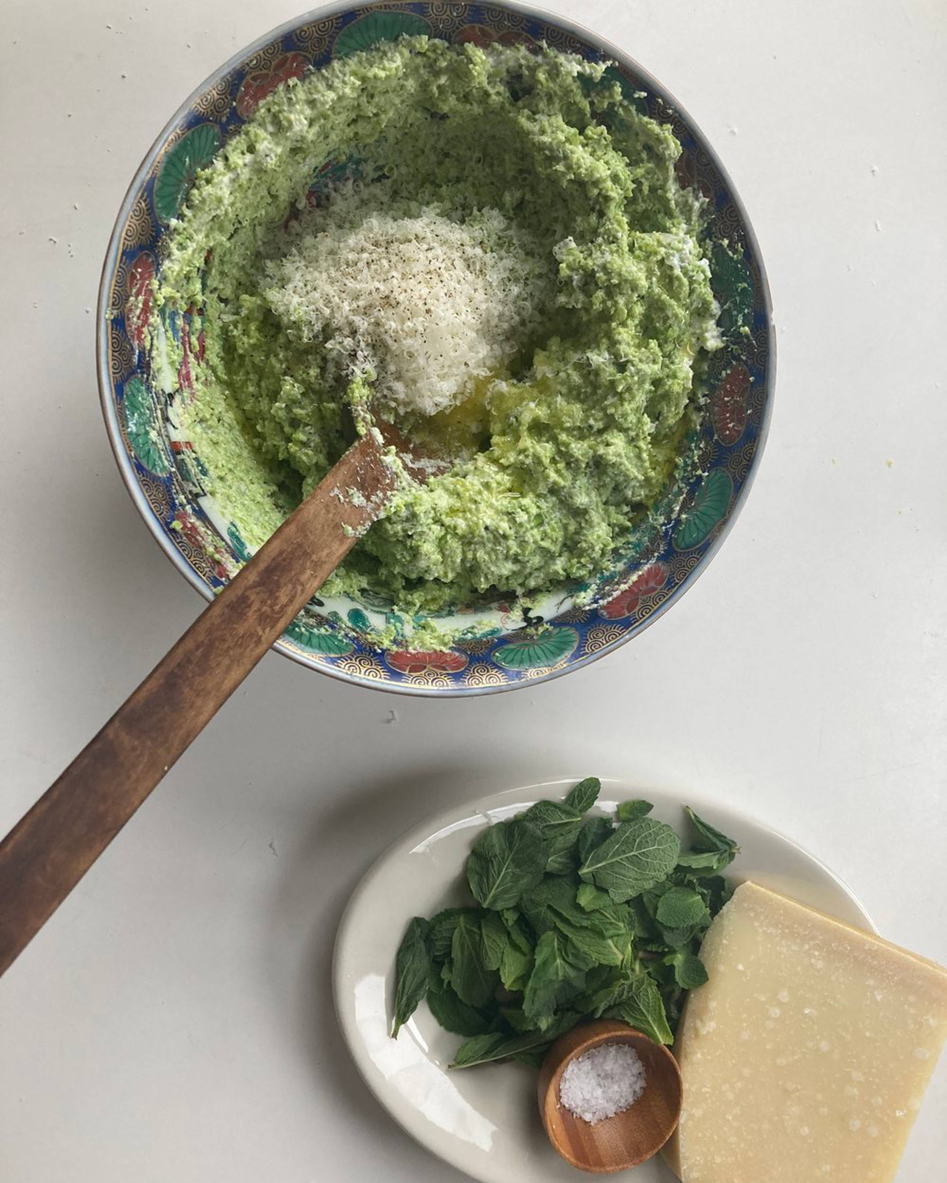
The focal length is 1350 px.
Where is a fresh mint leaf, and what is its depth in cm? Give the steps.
Location: (509, 1044)
Opposite edges: (451, 1065), (578, 1020)
Size in pixels = sqrt((578 - 451)^2 + (1065 - 1020)^2) = 135 px
Real size ≈ 5.3 cm
Distance from the camera = focal length * real size / size in pixels = 1350 * 5.3 / 135 = 53.0 cm
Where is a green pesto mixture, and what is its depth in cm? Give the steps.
Location: (558, 364)
Opposite edges: (382, 47), (529, 592)
Size in pixels = sqrt((529 - 382)^2 + (592 - 47)^2) = 564 px
Real size ≈ 20.7 cm
Distance from the camera = focal length * real size / size in pixels = 1350 * 20.7 / 564 = 49.5 cm
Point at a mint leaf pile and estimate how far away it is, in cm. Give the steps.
Location: (567, 928)
Opposite edges: (394, 1017), (735, 843)
Size in pixels = sqrt((735 - 394)^2 + (1017 - 843)^2) = 383 px
Real size ≈ 15.2 cm
Distance from the camera = focal length * real size / size in pixels = 1350 * 15.2 / 383 = 53.6 cm
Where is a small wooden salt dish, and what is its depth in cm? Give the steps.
Location: (620, 1127)
Opposite edges: (609, 1173), (613, 1020)
Size in pixels = sqrt((613 - 609)^2 + (1173 - 1020)^2) = 153 px
Real size ≈ 6.1 cm
Distance from the camera = focal length * real size / size in pixels = 1350 * 6.1 / 153 = 53.8 cm
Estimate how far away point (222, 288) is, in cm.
49.6
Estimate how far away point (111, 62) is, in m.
0.525
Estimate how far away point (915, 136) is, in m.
0.565
